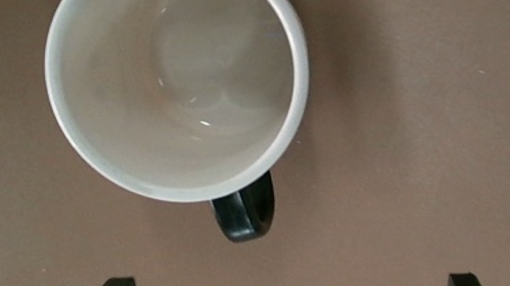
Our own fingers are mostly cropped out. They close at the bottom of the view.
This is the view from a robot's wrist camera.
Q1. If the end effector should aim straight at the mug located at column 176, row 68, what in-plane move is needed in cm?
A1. Go 6.7cm left and 5.8cm up.

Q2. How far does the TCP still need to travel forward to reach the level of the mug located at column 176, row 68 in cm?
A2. Around 11.8cm to go.

